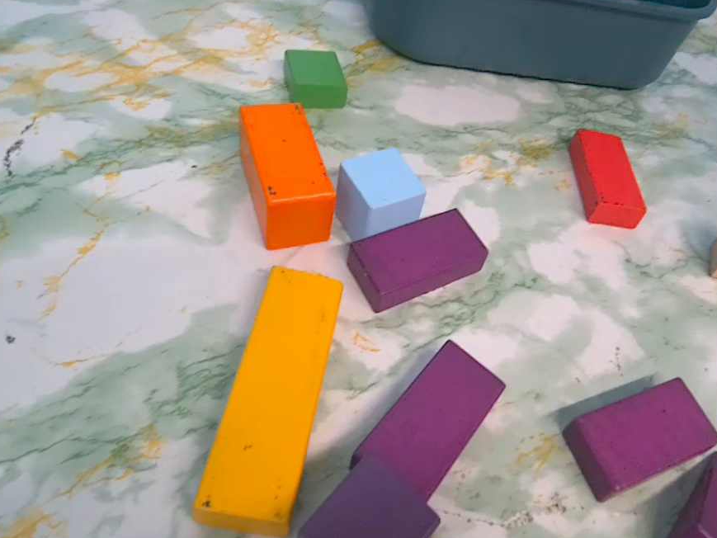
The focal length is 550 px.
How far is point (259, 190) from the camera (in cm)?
23.7
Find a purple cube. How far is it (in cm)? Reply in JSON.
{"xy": [649, 431], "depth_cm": 22.4}
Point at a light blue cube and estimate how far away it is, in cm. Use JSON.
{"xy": [379, 187], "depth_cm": 24.7}
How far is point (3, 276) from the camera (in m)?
0.21
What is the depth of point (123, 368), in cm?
20.2
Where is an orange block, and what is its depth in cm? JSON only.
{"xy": [286, 173], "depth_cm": 23.8}
